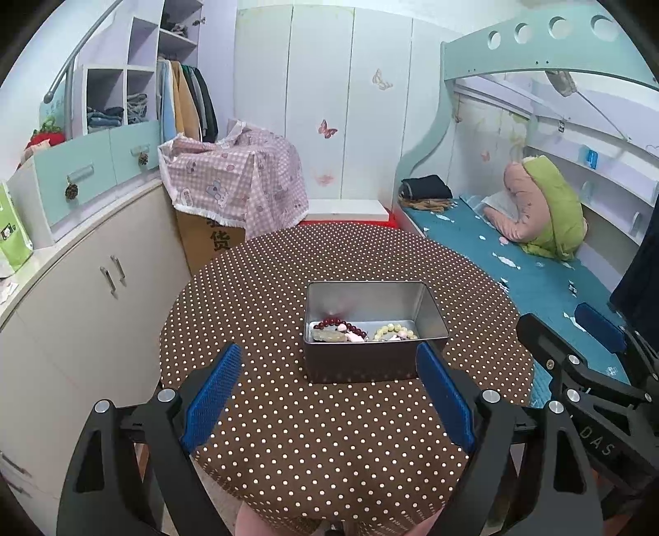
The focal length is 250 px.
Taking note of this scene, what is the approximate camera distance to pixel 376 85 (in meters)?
1.332

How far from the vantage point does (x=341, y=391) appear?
0.254m

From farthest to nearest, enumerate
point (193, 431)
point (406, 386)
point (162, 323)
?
1. point (162, 323)
2. point (406, 386)
3. point (193, 431)

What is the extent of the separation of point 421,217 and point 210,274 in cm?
133.9

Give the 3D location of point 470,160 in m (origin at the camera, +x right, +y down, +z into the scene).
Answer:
(1.088, -0.898, 1.610)

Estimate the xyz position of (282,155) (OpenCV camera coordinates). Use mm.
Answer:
(-265, -661, 1268)

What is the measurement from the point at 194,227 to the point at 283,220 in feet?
1.611

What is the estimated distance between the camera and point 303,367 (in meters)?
0.280

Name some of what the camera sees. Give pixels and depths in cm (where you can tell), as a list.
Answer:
- grey metal tin (372,363): 24.2 cm
- dark red bead bracelet (339,321)
- pale yellow-green bead bracelet (395,331)
- box (199,237): 111.3 cm
- white cabinet (82,297)
- round polka-dot table (288,432): 21.2 cm

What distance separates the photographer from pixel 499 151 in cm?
153.6

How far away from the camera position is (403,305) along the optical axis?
32.3 cm

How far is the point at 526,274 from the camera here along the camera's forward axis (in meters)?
0.974

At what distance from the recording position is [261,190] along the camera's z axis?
3.163 feet

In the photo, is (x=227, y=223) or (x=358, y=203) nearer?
(x=227, y=223)

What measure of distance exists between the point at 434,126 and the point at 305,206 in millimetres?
1091

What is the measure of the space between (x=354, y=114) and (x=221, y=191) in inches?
42.46

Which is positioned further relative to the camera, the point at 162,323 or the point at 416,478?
the point at 162,323

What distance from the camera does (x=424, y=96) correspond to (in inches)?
53.51
